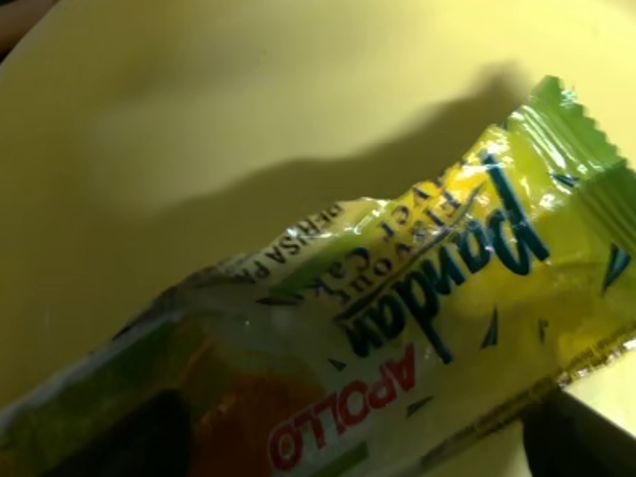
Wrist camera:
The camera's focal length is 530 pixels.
The yellow plate at column 257, row 75 is located 65 mm from the end effector's fingertips.
